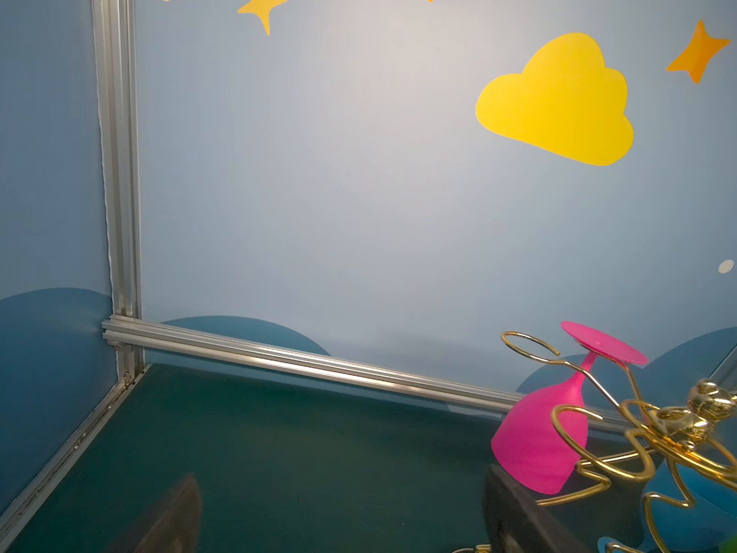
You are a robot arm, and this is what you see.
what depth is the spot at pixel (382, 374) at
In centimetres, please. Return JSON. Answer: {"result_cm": 56.5}
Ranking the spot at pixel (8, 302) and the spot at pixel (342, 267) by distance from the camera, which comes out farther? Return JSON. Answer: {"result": "spot at pixel (342, 267)"}
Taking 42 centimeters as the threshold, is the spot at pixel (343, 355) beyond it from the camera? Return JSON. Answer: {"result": true}
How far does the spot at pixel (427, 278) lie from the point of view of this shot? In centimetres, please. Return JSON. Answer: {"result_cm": 55.8}
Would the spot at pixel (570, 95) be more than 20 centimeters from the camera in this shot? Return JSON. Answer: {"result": true}
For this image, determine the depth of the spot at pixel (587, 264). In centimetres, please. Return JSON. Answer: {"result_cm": 59.3}
